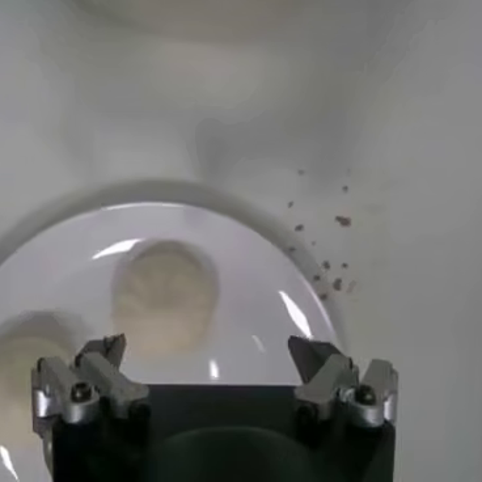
- depth of the baozi at (x=164, y=295): 35.2 cm
